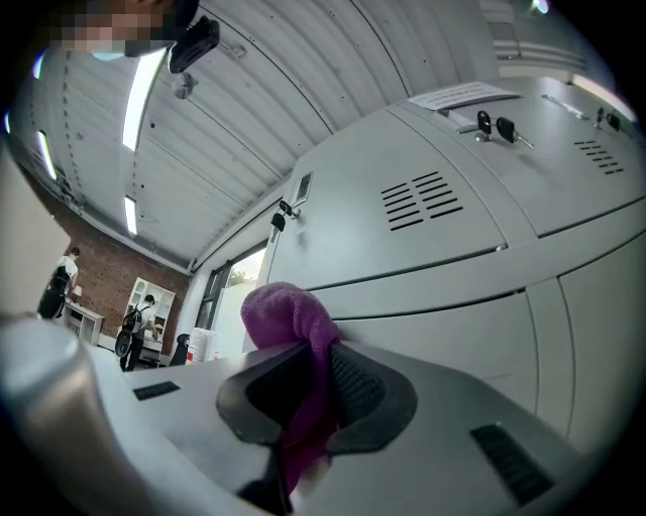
Which one is closer to the lens, point (343, 268) or the locker door seen at (444, 338), in this image?
The locker door seen at (444, 338).
Point (397, 179) further away than the cloth seen at (292, 320)?
Yes.
Given point (205, 308) and point (211, 203), return the one closer to the camera.
Point (211, 203).
Find the depth of point (350, 362).
Approximately 7.7 cm.
Between point (233, 325) and point (418, 251), which is at greater depth?
Point (233, 325).
Work out how far the cloth seen at (292, 320) is from the locker door seen at (444, 338).
Approximately 10.1 cm.
